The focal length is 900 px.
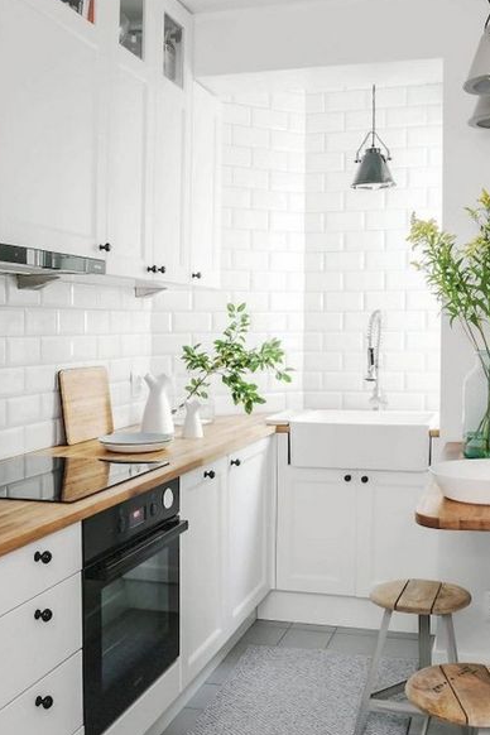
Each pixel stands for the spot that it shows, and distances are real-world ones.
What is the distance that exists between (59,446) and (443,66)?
2.02m

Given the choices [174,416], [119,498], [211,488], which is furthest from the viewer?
[174,416]

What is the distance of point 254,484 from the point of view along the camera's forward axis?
374cm

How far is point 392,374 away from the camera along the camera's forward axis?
4365 millimetres

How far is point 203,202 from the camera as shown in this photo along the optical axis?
386 cm

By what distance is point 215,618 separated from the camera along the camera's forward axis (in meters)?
3.30

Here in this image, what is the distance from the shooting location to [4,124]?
2364 mm

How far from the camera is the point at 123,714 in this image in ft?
8.19

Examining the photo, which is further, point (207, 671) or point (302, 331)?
point (302, 331)

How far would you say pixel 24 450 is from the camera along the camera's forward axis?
2.96 meters

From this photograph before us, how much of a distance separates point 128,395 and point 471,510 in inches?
72.4

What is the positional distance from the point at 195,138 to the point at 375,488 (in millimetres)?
1659

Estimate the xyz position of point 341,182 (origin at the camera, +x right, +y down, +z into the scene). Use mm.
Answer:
(478, -916, 4449)

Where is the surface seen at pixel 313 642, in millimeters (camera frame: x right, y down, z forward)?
(288, 1149, 3790)

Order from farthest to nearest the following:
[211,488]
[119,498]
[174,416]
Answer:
[174,416], [211,488], [119,498]

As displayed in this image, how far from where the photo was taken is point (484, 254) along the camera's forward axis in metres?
2.91

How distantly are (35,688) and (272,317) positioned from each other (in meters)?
2.59

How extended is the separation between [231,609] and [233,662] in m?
0.24

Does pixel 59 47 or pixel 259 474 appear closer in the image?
pixel 59 47

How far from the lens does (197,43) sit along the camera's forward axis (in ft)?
12.2

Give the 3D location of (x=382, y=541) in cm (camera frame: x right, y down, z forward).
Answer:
(58, 74, 385)

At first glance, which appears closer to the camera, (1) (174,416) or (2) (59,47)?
(2) (59,47)

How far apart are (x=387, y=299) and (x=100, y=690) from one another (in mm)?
2576
